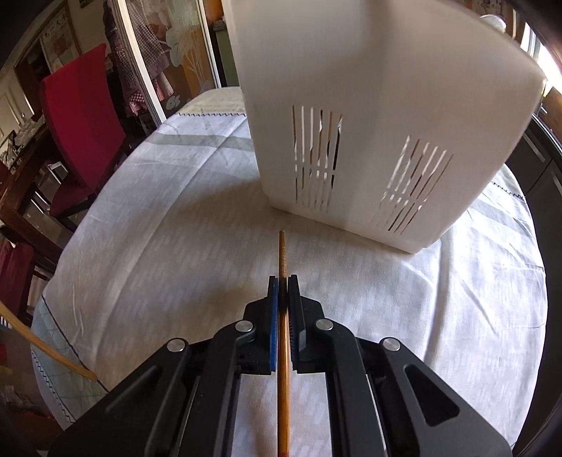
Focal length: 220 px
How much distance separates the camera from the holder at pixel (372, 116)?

Close to 7.1 cm.

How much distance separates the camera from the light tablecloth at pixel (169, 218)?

Close to 17.7 cm.

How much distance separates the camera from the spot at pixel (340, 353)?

Close to 6.3 cm.

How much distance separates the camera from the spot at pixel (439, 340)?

Close to 10.6 cm.

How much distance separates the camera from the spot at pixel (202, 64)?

Close to 92.8 cm.

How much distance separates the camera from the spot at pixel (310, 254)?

Close to 15.0 cm.

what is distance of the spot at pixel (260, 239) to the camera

Maybe 15.9 cm.

